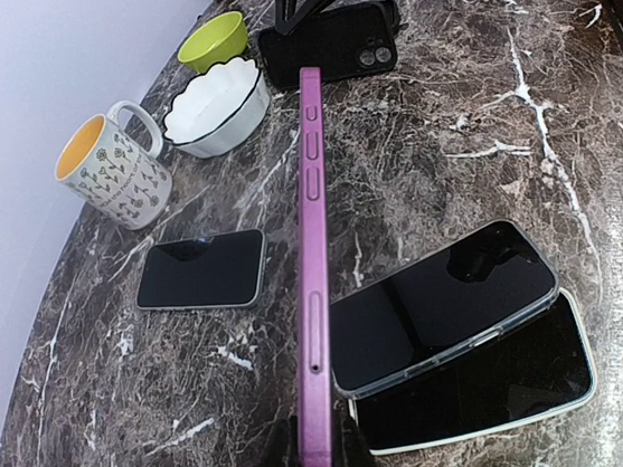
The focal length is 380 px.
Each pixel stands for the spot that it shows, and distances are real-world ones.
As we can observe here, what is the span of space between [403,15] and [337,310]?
0.365 metres

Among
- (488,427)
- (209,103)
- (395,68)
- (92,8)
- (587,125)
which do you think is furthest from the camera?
(92,8)

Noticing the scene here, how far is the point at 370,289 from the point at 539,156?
0.166m

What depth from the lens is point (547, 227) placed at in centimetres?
23.1

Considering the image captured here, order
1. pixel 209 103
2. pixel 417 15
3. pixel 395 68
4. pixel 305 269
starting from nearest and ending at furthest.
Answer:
1. pixel 305 269
2. pixel 395 68
3. pixel 417 15
4. pixel 209 103

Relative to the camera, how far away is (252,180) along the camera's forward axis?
377 millimetres

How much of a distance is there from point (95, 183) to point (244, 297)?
0.644ft

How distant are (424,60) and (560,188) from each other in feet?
0.647

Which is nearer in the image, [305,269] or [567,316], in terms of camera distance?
[305,269]

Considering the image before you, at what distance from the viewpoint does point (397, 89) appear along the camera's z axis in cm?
35.2

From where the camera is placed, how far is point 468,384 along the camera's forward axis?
0.200m

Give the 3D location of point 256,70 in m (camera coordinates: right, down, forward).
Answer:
(-0.061, -0.181, 0.400)

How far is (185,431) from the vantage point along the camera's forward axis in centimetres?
27.6

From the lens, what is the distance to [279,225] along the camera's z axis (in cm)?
33.4

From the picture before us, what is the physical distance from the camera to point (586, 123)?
24.7cm

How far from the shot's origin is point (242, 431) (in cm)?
25.7

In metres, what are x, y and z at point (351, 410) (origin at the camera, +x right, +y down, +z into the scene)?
(0.026, 0.113, 0.226)

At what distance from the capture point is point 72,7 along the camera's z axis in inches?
19.36

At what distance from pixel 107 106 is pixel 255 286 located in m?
0.503

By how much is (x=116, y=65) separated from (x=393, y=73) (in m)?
0.517

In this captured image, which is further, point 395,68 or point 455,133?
point 395,68

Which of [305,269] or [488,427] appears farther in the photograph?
[488,427]

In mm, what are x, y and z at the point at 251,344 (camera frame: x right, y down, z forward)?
(-47, 87, 290)
